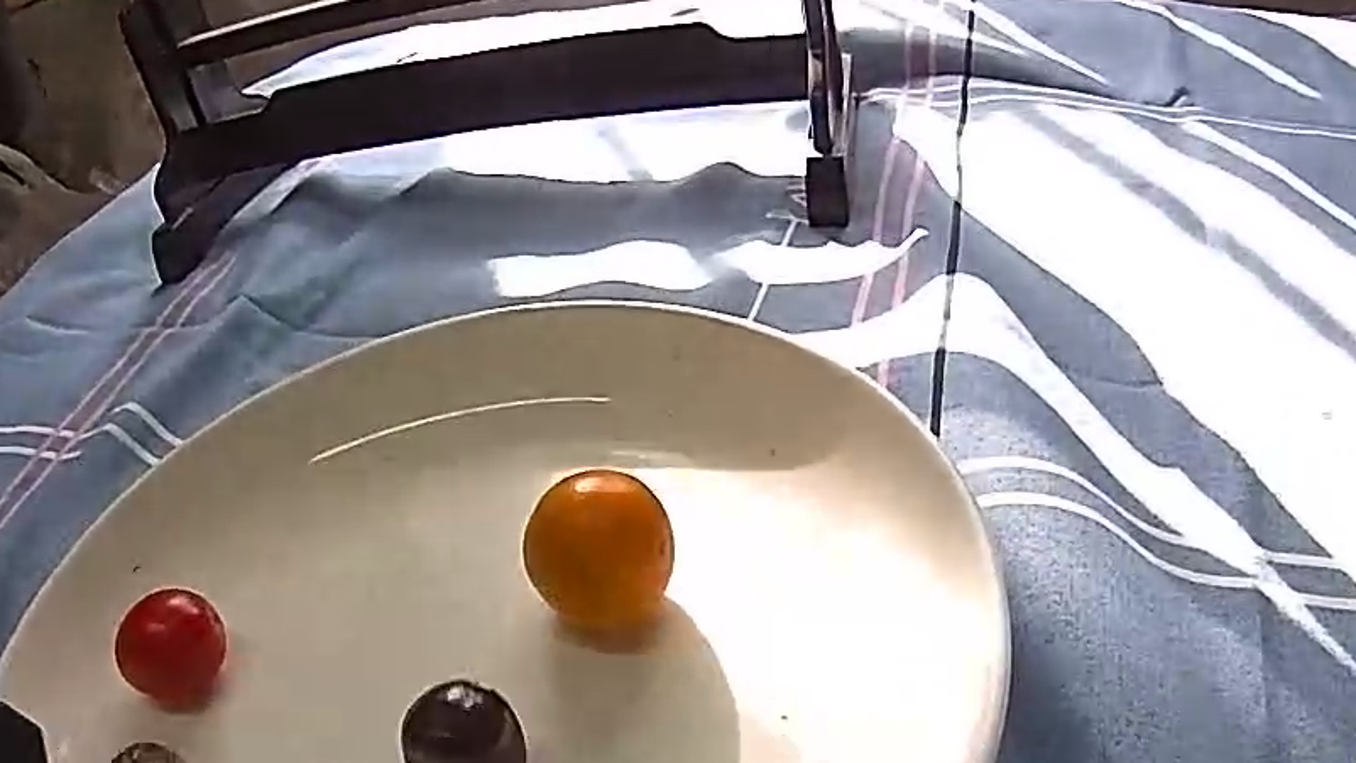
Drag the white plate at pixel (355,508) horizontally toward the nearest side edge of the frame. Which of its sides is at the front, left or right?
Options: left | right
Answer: left
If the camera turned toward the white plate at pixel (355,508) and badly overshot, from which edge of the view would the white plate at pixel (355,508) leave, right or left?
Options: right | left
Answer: right
